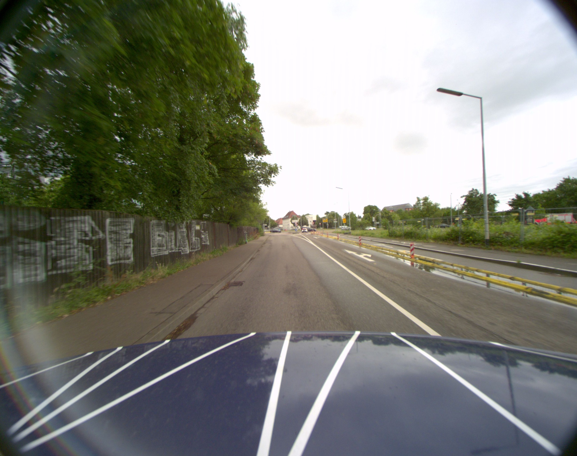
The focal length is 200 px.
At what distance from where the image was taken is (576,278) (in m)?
5.78

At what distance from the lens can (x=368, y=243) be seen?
18913 mm

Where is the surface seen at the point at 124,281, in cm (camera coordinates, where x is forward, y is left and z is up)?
(544, 443, -137)

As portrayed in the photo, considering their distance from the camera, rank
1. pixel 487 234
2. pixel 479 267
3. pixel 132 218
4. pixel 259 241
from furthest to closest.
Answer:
pixel 259 241, pixel 487 234, pixel 479 267, pixel 132 218

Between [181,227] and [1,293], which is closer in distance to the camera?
[1,293]

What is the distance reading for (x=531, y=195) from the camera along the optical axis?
68.5m

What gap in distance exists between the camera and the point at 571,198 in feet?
184

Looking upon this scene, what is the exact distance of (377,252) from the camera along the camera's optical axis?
41.5 feet

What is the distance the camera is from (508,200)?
214 ft

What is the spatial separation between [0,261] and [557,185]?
100690 millimetres

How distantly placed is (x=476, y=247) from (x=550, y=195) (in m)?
80.1

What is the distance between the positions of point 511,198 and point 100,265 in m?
97.4

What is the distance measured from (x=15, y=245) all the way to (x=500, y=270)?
13.1 meters

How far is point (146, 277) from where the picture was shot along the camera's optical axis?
5.91m

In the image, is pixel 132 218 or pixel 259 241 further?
pixel 259 241

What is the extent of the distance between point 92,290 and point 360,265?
28.4ft

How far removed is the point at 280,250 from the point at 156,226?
33.2ft

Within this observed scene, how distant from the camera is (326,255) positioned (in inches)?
477

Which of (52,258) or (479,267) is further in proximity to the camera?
(479,267)

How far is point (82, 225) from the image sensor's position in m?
4.58

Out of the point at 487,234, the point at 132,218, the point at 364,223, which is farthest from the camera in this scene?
the point at 364,223

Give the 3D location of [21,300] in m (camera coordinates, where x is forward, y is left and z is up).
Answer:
(3.52, 4.66, -1.22)

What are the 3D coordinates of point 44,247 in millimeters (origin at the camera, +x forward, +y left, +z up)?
(3887, 4700, -337)
